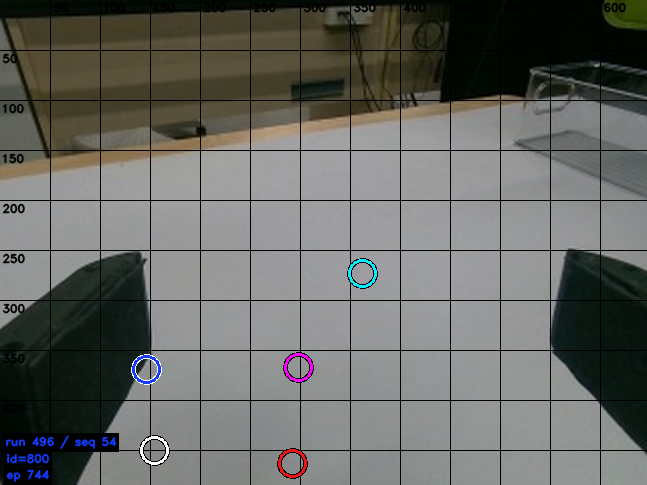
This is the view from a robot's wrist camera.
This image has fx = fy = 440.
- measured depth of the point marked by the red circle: 16.2 cm
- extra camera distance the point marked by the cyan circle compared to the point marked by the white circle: 10.0 cm
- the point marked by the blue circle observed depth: 19.6 cm
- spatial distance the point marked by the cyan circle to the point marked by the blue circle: 13.0 cm
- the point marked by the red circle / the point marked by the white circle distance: 5.3 cm
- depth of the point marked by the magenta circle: 20.1 cm
